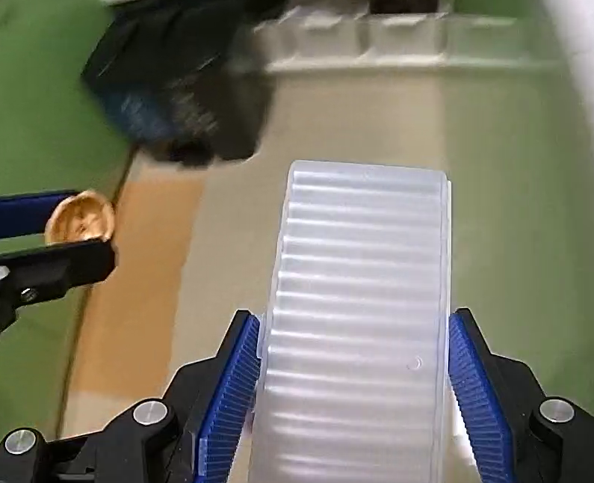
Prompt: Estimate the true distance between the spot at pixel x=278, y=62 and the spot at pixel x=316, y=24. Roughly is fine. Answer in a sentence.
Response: Between the spot at pixel x=278, y=62 and the spot at pixel x=316, y=24, the distance is 7 inches.

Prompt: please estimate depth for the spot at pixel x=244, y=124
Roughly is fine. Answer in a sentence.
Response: In this image, the depth of the spot at pixel x=244, y=124 is roughly 45 inches.

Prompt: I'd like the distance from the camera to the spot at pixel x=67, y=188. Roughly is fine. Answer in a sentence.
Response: The photo places the spot at pixel x=67, y=188 at a depth of 41 inches.

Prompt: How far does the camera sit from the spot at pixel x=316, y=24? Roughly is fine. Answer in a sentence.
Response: Along the camera's viewing axis, the spot at pixel x=316, y=24 is 44 inches out.

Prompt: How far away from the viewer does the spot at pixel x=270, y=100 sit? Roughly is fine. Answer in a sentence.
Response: Measured from the camera, the spot at pixel x=270, y=100 is 53 inches away.

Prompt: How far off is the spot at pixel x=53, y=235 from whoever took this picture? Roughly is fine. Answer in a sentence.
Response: The spot at pixel x=53, y=235 sits 7 inches from the camera.

